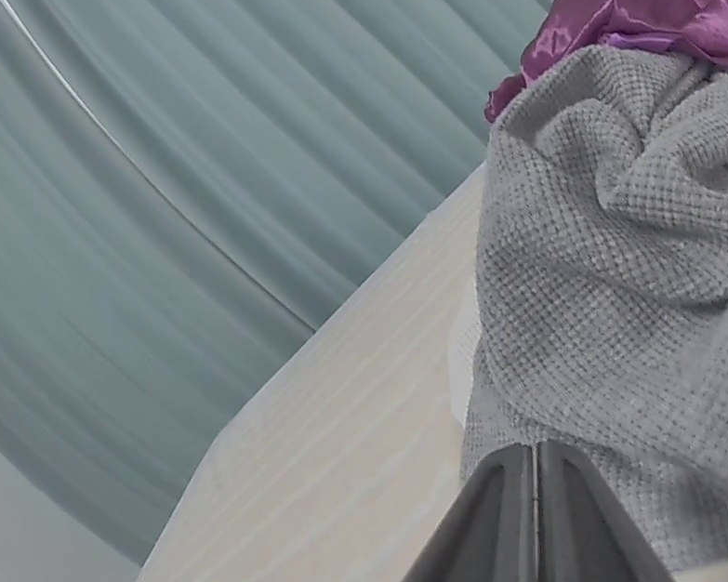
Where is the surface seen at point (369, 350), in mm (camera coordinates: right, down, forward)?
(6, 74, 626)

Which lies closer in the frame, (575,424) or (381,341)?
(575,424)

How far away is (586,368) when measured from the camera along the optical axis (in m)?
0.13

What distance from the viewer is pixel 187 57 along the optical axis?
1341 mm

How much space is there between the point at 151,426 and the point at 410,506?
188.1 centimetres

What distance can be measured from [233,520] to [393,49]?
1.16m

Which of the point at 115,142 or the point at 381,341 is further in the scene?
the point at 115,142

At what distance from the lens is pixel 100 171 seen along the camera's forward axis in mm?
1534

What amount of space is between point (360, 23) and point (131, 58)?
28.39 inches

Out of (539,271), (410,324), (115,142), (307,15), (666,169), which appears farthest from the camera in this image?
(115,142)

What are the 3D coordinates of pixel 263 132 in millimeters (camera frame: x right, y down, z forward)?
(-306, -445, 1389)

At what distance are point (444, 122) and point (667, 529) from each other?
51.64 inches

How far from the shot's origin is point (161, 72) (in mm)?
1371

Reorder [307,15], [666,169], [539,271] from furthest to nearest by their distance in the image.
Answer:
[307,15] > [539,271] > [666,169]

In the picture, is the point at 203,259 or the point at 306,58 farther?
the point at 203,259

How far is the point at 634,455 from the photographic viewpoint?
0.358 ft

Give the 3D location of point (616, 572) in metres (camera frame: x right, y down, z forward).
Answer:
(0.032, 0.041, 0.058)

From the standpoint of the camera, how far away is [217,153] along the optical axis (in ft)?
4.71

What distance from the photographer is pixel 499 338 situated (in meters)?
0.15

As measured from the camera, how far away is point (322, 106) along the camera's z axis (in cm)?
133.2

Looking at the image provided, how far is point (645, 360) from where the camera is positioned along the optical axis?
11.3cm

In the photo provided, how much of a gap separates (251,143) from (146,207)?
427mm

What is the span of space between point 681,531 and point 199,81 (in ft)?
5.05
